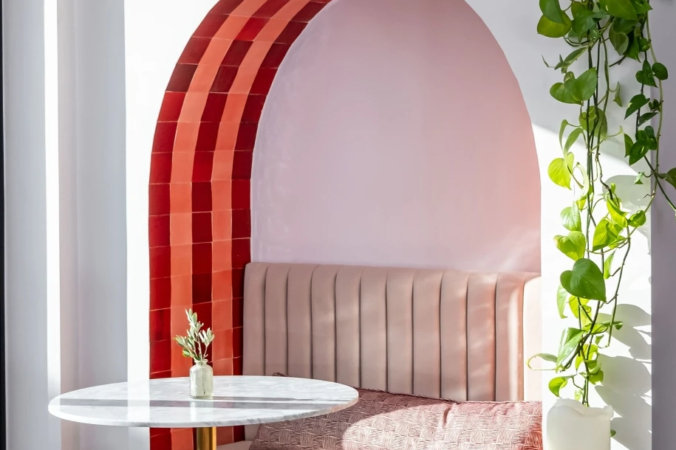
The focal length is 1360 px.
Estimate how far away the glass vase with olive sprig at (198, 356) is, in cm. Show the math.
Endpoints: (193, 310), (193, 398)
Physical size ≈ 24.4 cm
Apparent size = 398 - 310 = 88 px
Depth = focal length * physical size / apparent size = 1360 * 24.4 / 88 = 377.1 cm
